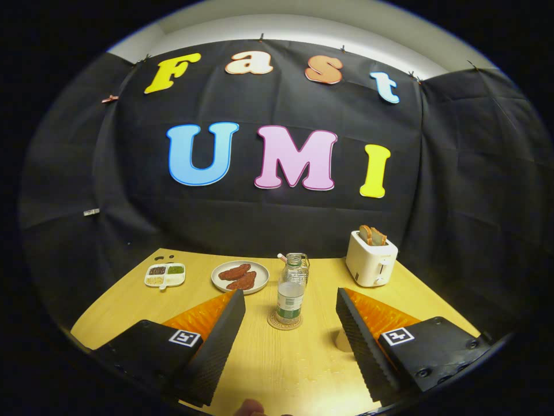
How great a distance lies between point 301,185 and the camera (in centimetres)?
81.0

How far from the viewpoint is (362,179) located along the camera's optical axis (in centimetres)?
85.8

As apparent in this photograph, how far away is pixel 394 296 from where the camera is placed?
1.508 ft

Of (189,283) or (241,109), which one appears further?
(241,109)

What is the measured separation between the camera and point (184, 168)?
0.728 meters

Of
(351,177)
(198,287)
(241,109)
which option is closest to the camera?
(198,287)

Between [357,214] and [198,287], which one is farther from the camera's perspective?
[357,214]

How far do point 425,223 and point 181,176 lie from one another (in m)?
1.351

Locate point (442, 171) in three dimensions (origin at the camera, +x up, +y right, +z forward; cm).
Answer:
(26.5, 97.0, 77.8)

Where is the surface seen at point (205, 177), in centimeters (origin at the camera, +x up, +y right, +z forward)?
(15.0, -30.4, 74.8)

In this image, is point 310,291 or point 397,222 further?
point 397,222

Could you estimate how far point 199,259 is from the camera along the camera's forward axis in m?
0.741

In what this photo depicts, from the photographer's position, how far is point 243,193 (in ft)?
2.572

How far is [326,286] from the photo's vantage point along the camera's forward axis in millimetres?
574

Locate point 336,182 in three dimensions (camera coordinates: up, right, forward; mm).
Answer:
(139, 271, 837)

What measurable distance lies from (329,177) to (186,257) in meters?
0.764

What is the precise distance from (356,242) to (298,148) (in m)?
0.508

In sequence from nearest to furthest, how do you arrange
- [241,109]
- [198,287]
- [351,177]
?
1. [198,287]
2. [241,109]
3. [351,177]

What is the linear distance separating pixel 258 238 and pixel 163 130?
0.730 m

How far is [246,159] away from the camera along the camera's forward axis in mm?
761

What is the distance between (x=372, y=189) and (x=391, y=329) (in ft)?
3.069

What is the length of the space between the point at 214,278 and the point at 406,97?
1.564m

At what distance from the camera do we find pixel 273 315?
0.423 metres
